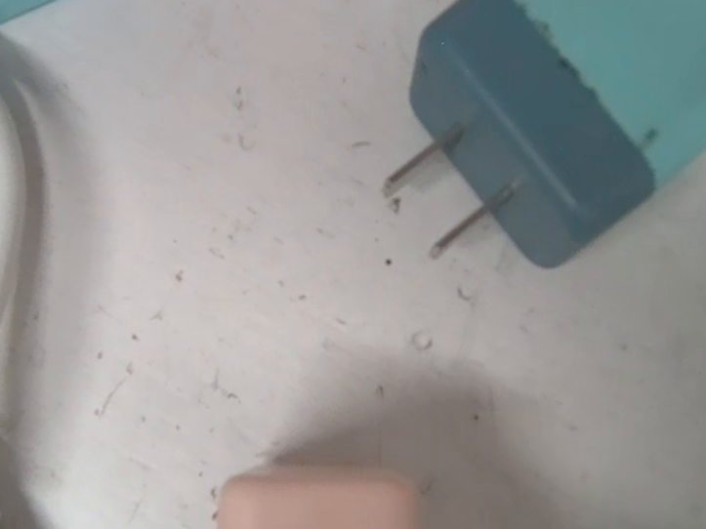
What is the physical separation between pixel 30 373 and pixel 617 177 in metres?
0.11

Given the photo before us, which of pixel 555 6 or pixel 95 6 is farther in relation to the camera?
pixel 95 6

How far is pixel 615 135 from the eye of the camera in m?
0.10

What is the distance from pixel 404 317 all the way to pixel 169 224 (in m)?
0.05

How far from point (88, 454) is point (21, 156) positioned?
0.06 meters

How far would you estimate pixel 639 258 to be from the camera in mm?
124

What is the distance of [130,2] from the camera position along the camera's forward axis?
13.5cm

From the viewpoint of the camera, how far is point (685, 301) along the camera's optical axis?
123mm

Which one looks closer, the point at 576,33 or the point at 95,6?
the point at 576,33

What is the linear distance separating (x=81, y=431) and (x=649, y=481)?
0.10 meters

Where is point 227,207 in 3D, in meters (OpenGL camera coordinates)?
(-0.025, 0.010, -0.127)

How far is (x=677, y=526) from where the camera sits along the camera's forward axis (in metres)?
0.12

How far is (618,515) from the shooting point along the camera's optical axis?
11.5cm

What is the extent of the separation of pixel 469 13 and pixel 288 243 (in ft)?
0.16

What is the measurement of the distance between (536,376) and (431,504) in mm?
29

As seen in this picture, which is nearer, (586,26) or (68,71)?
(586,26)

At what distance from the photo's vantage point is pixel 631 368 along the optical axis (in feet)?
0.40

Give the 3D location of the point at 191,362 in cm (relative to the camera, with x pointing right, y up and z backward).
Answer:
(-3.0, -1.8, -12.1)

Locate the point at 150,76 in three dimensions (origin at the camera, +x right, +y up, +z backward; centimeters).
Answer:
(-4.0, 3.4, -13.2)

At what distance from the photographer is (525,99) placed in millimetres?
103

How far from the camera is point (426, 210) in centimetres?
12.6
